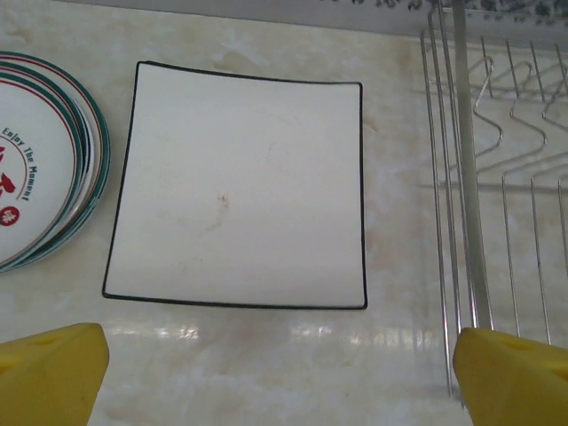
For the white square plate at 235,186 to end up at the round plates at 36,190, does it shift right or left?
left
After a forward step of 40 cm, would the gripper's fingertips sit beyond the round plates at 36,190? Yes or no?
yes
